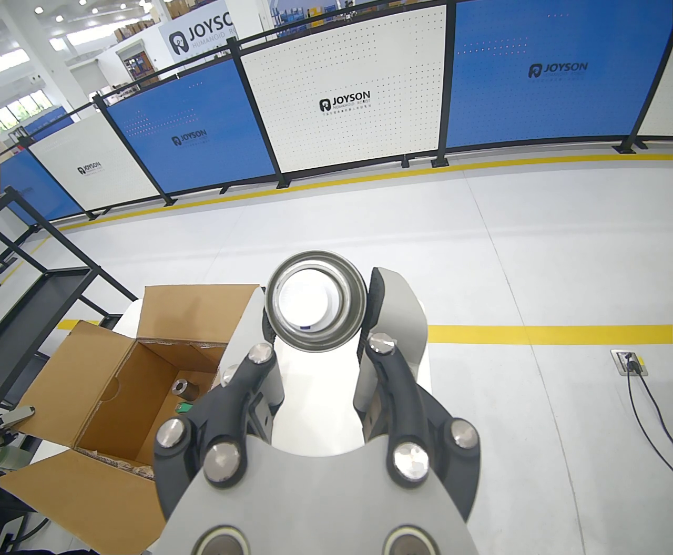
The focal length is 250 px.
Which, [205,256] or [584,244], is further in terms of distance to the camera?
[205,256]

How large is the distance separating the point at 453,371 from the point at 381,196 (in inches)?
57.04

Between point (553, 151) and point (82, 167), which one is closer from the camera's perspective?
point (553, 151)

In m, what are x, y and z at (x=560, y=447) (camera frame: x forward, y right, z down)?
(0.792, 0.771, 0.563)

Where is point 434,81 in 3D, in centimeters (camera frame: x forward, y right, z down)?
(179.1, 77.1, -147.1)

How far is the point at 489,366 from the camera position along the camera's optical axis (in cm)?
101.3

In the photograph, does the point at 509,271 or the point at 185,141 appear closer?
the point at 509,271

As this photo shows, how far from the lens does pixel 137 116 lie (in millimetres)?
2188

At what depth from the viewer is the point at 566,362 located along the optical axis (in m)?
0.953

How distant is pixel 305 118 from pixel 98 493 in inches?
96.21

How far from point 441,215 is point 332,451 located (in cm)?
163.9

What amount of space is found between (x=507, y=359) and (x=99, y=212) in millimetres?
4494

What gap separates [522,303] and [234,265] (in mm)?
1772

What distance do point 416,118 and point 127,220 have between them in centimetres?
328.7

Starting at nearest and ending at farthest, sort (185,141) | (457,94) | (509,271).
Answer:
(509,271) → (457,94) → (185,141)

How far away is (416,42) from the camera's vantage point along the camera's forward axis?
5.354 feet

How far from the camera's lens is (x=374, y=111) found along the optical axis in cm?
200.4

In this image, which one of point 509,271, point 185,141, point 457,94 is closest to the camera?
point 509,271

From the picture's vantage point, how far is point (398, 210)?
1.864 metres

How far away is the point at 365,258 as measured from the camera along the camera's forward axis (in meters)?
1.605

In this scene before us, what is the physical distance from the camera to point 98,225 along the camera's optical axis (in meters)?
3.029

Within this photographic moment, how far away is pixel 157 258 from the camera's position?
7.164 ft

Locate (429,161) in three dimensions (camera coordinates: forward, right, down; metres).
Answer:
(2.251, 0.893, -1.055)
